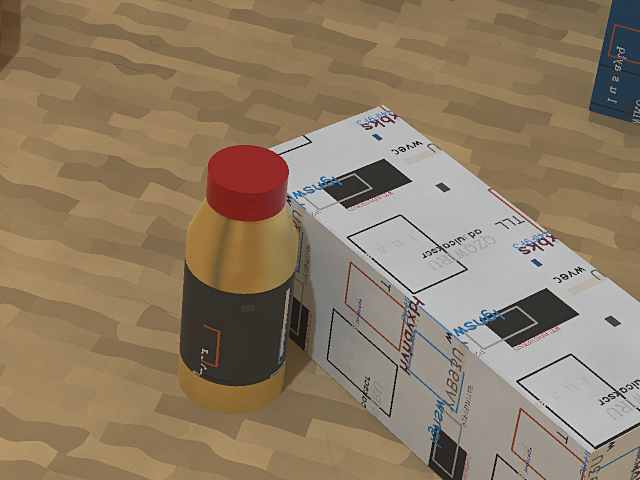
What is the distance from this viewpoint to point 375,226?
0.74 metres

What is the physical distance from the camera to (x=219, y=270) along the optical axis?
704 millimetres

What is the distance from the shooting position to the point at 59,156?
2.854 ft

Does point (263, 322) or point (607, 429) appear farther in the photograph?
point (263, 322)

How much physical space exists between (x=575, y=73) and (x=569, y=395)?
328 mm

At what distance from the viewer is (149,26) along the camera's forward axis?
0.96 metres

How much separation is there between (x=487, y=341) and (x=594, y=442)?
59mm

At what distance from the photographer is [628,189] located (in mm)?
890

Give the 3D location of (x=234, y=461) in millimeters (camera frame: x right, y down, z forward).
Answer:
(-33, 85, 727)

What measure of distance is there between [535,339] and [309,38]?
12.57 inches

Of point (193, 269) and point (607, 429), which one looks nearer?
point (607, 429)

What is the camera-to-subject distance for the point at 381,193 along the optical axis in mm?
754

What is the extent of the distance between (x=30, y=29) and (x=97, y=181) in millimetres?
130

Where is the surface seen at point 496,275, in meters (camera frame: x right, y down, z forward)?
(0.067, 0.013, 0.720)

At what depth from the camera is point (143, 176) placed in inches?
34.01

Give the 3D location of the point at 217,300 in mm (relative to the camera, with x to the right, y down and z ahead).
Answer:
(-38, 23, 713)

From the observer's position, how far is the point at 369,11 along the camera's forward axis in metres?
0.99

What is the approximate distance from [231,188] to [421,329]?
0.09m

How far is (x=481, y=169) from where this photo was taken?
0.89 metres

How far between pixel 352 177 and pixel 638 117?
0.737 feet
